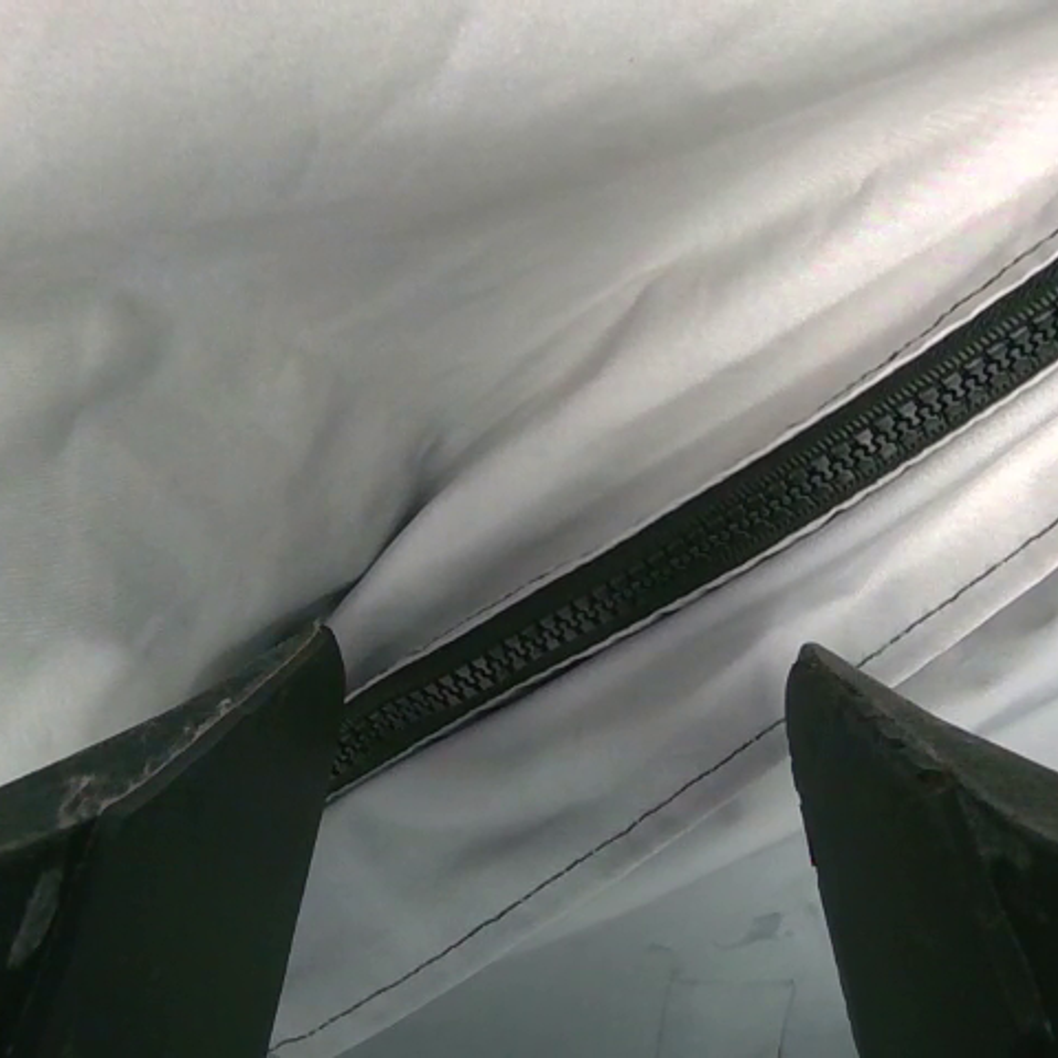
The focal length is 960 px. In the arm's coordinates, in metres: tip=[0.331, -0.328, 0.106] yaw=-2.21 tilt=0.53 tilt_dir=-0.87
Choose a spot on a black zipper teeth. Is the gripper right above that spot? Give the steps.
Black zipper teeth: at (988, 358)
Where the gripper would land: (551, 633)
Offset right in the picture ≈ 0.066 m
Offset up in the picture ≈ 0.044 m
Picture right, in the arm's axes = (cos(yaw), sin(yaw)) = (cos(-2.21), sin(-2.21)) = (-0.597, -0.803)
Picture up, in the arm's axes = (-sin(yaw), cos(yaw)) = (0.803, -0.597)
Move = offset right * picture right + offset up * picture up = 0.066 * (-0.597, -0.803) + 0.044 * (0.803, -0.597) = (-0.004, -0.079) m
New position = tip + move = (0.331, -0.328) + (-0.004, -0.079) = (0.327, -0.407) m
Length of the move = sqrt((-0.004)^2 + (-0.079)^2) = 0.079 m
Lined up (within 0.02 m)? 0.079 >= 0.02, so no
